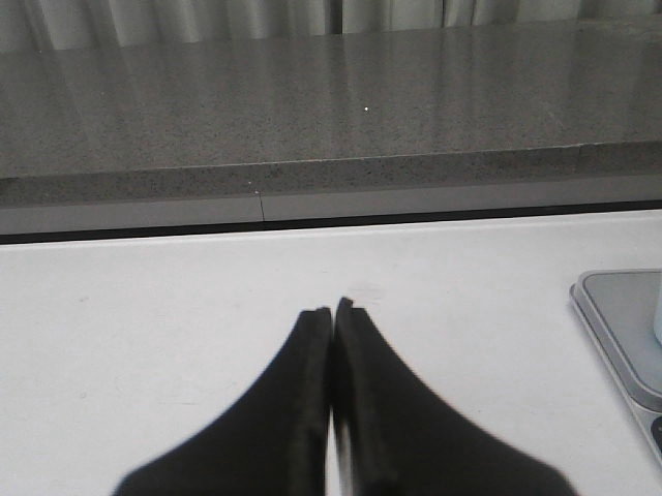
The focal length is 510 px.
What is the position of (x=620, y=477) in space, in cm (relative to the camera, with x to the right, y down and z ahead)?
(19.8, 17.4, 35.1)

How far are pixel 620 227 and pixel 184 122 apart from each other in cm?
57.2

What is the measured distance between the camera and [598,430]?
383mm

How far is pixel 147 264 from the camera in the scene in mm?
593

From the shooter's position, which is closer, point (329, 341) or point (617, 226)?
point (329, 341)

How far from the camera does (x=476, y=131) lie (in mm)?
620

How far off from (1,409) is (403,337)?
1.154ft

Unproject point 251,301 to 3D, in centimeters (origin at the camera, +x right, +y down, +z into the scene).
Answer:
(-8.4, 7.9, 52.9)

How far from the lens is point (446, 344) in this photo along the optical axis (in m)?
0.462

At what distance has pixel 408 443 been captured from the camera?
0.220 ft

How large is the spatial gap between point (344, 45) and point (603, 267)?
681mm

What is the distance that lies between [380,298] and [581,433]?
0.693 ft

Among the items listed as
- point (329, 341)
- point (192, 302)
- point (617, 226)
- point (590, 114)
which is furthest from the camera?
point (590, 114)

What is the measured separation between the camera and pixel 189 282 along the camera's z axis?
0.561 m

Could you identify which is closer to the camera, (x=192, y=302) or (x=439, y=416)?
(x=439, y=416)

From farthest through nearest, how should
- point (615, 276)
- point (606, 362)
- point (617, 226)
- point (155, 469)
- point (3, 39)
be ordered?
point (3, 39), point (617, 226), point (615, 276), point (606, 362), point (155, 469)

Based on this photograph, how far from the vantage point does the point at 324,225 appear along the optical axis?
0.642 meters

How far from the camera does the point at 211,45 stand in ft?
3.543

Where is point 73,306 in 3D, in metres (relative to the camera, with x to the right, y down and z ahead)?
(-0.271, 0.086, 0.538)

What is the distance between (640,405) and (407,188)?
1.053 ft

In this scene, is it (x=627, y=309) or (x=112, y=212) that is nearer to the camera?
(x=627, y=309)

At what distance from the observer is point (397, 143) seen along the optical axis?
1.990 feet

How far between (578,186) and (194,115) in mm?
518
